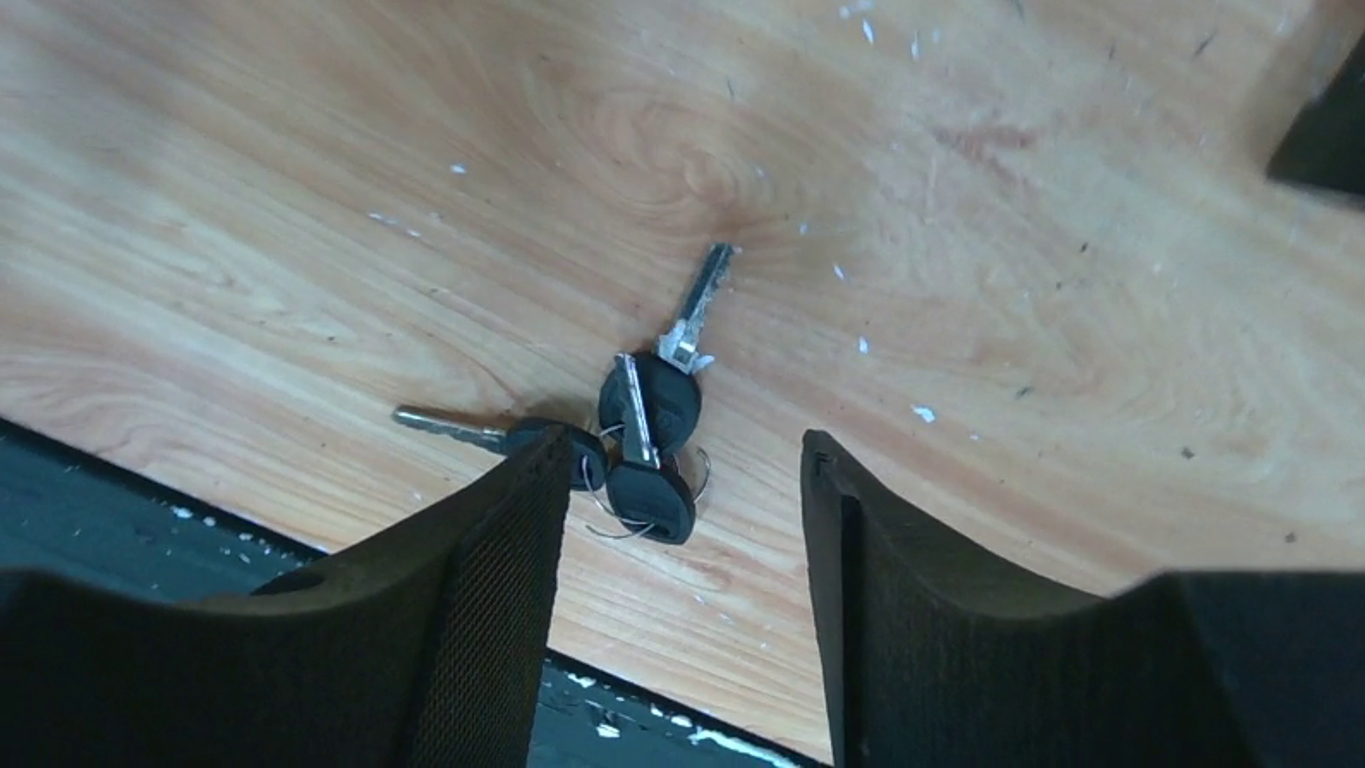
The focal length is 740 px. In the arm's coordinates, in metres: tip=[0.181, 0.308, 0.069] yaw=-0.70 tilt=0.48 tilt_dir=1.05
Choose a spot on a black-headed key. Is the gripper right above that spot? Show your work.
Black-headed key: at (672, 365)
Going straight down, the gripper lands at: (713, 353)
Offset right in the image ≈ -0.011 m
Offset up in the image ≈ -0.001 m
Image right, in the arm's axes = (cos(yaw), sin(yaw)) = (cos(-0.70), sin(-0.70)) = (0.765, -0.644)
Image up, in the arm's axes = (-sin(yaw), cos(yaw)) = (0.644, 0.765)
Move = offset right × image right + offset up × image up = -0.011 × (0.765, -0.644) + (-0.001) × (0.644, 0.765) = (-0.009, 0.006) m
Goal = tip + move = (0.181, 0.308) + (-0.009, 0.006) = (0.172, 0.314) m
Distance to move = √((-0.009)² + 0.006²) = 0.011 m
Lined up (within 0.02 m)? 0.011 < 0.02, so yes
